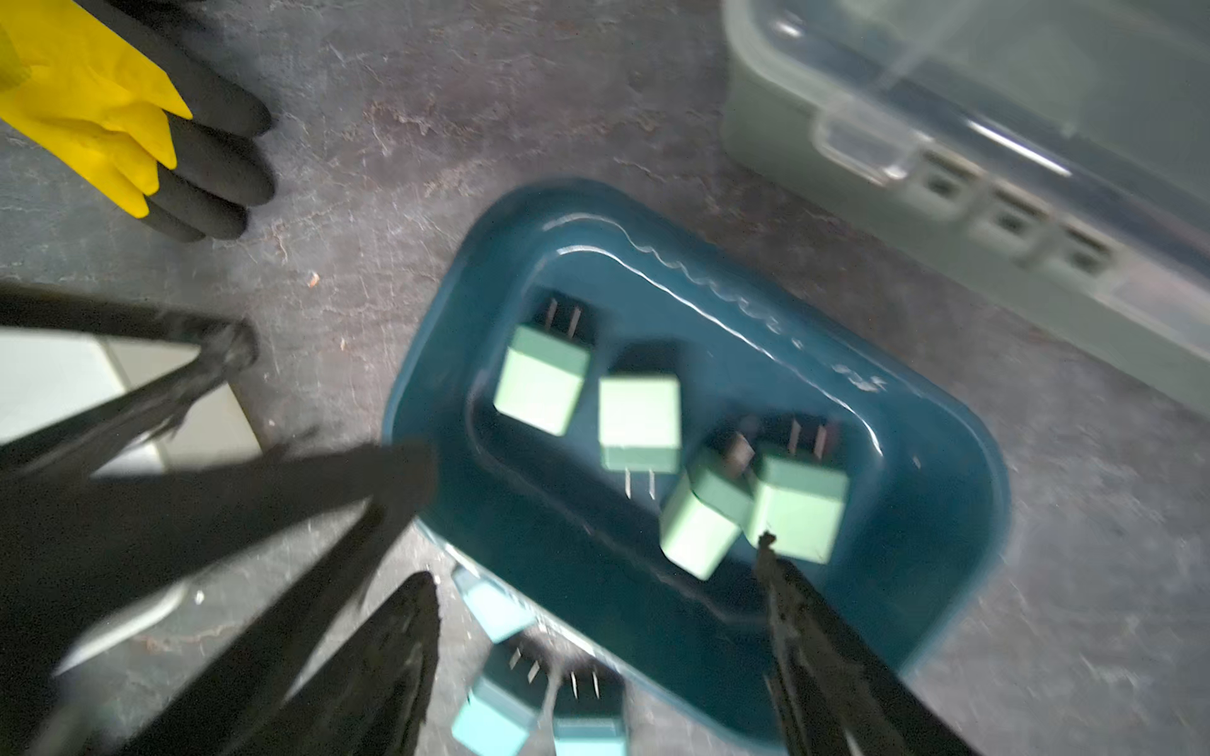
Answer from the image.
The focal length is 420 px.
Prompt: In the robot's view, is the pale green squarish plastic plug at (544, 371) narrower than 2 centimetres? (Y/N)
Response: N

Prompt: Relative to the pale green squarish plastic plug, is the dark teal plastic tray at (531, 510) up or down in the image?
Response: down

